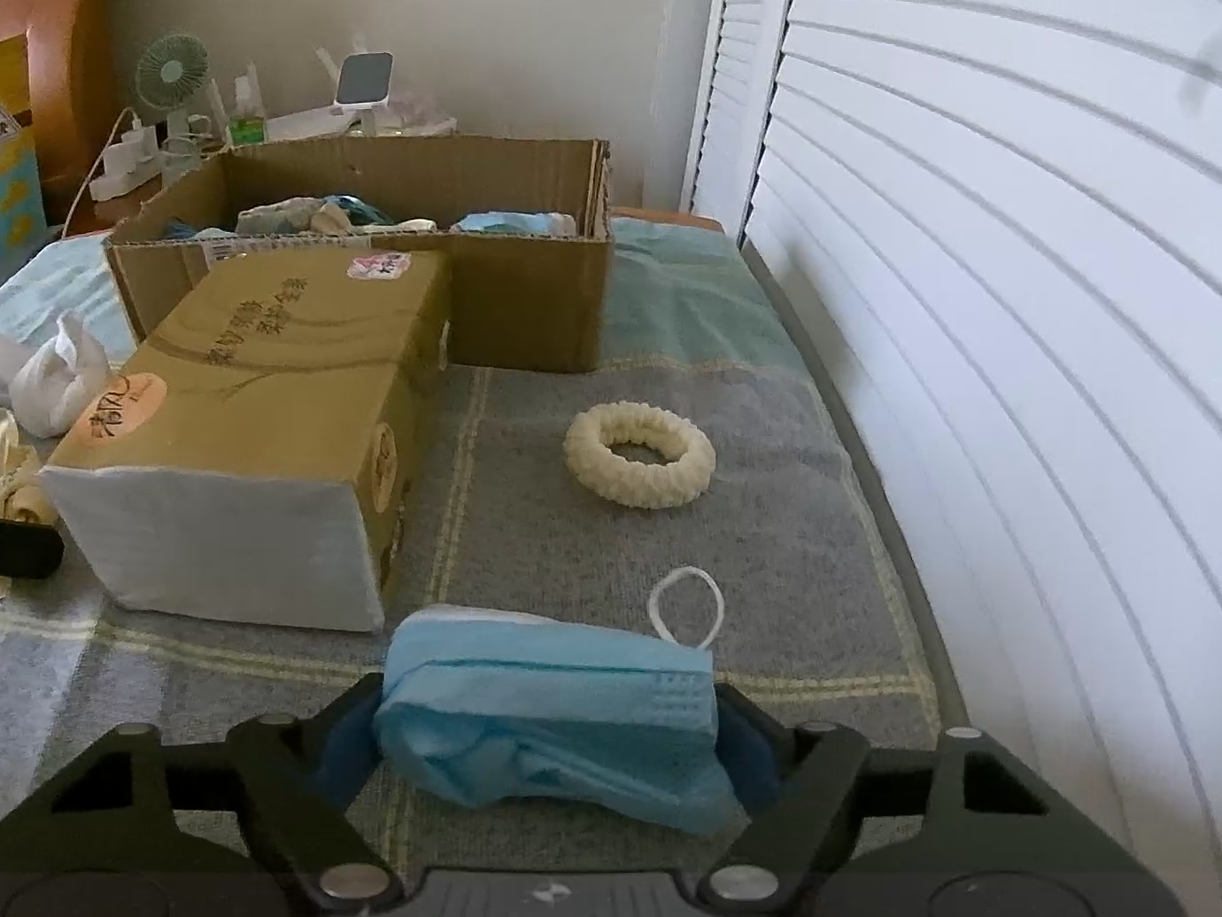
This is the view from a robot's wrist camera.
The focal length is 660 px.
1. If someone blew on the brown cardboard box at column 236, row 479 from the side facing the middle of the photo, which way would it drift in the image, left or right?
Left.
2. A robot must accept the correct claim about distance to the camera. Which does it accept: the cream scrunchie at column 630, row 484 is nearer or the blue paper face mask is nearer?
The blue paper face mask is nearer.
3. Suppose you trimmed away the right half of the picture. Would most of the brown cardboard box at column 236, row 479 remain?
Yes.
